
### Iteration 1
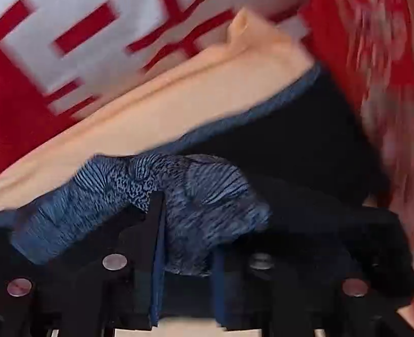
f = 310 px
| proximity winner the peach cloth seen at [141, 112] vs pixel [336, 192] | Pixel [336, 192]. |
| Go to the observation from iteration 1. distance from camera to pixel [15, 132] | 36.8 cm. |
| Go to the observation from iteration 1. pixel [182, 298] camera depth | 23.2 cm. |

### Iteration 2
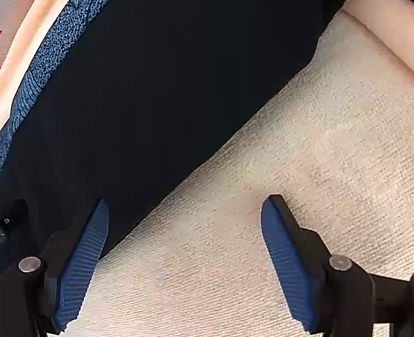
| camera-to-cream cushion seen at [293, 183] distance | 11.9 cm. |
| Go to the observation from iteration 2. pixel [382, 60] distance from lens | 9.3 cm. |
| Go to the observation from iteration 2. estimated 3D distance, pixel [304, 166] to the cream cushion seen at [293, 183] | 0.8 cm. |

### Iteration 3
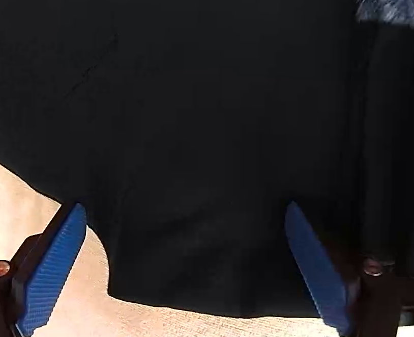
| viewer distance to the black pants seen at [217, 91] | 13.1 cm. |
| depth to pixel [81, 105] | 15.0 cm. |

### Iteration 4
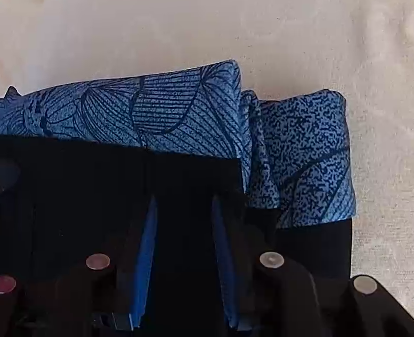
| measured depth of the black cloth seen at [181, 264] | 12.2 cm. |
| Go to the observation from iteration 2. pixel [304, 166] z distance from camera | 11.6 cm. |
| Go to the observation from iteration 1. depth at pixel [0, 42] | 24.3 cm. |
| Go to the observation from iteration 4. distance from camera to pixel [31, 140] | 15.9 cm. |
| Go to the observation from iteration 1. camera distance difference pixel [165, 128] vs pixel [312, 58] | 6.2 cm. |
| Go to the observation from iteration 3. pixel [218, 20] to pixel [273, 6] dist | 2.7 cm. |
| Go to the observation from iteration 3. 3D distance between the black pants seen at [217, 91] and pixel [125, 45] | 5.5 cm. |
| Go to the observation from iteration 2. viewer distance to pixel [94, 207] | 10.8 cm. |
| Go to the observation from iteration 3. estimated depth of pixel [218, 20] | 13.1 cm. |
